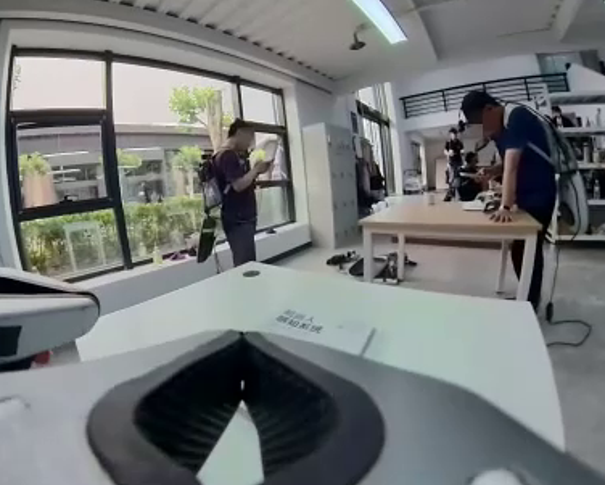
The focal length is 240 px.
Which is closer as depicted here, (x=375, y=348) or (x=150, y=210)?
(x=375, y=348)

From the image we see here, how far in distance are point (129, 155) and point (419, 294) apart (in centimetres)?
251.6

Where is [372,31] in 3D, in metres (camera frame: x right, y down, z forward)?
(1.035, -2.599, 2.443)

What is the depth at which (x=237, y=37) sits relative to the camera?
2.198 metres

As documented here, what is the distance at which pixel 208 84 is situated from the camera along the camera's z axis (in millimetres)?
2477

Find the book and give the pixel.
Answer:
(319, 327)

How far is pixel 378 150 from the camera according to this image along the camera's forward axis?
530.6 cm

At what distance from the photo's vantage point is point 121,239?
1847 millimetres

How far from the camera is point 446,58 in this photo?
2976mm

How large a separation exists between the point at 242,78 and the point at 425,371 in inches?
141.96

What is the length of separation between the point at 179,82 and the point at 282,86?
1716 millimetres

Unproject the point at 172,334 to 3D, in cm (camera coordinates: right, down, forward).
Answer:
(-24.5, 18.9, 42.3)

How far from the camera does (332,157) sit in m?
3.413

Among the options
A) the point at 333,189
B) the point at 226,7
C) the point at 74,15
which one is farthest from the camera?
the point at 333,189

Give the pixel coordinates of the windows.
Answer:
[274, 207]

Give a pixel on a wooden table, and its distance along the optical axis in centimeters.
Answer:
[454,224], 126.5 centimeters

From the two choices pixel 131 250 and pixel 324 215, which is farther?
pixel 324 215

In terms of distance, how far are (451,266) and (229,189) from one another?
2.581 metres

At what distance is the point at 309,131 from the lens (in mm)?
3374

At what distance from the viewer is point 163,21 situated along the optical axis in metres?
1.470
